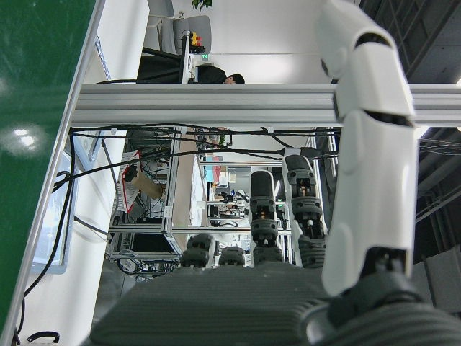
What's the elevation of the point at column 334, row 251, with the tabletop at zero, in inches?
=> It's 6.9 inches up.
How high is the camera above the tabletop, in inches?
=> The camera is at 5.8 inches.
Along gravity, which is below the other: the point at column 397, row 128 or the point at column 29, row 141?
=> It's the point at column 29, row 141.
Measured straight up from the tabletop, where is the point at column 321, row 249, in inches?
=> It's 8.3 inches up.
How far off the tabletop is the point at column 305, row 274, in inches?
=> Its height is 6.8 inches.
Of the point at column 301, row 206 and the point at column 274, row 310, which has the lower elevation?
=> The point at column 274, row 310 is lower.
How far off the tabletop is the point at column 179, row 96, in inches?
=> It's 3.3 inches up.
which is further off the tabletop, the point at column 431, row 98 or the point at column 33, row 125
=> It's the point at column 431, row 98.
